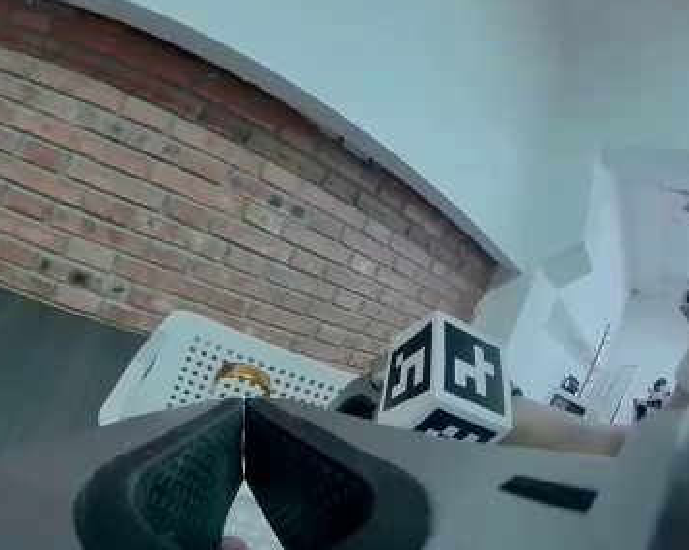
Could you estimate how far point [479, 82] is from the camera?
89.1 cm

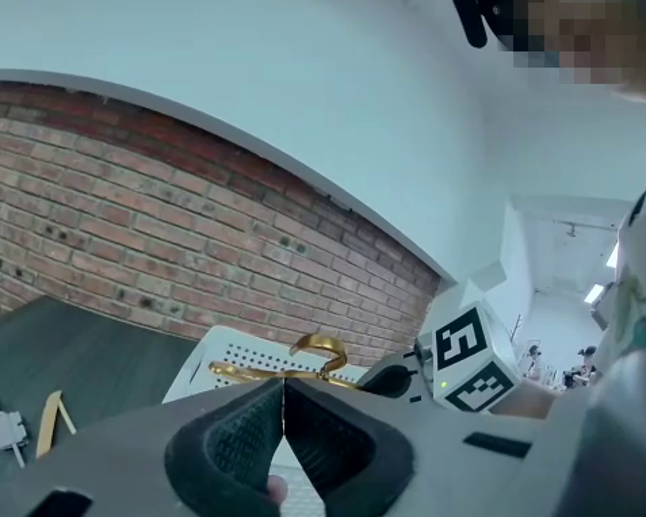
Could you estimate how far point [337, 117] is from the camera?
65.6 cm

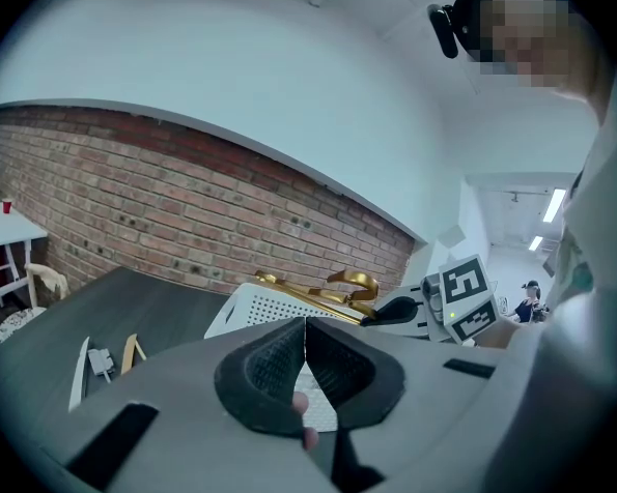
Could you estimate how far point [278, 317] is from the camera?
40.9 cm

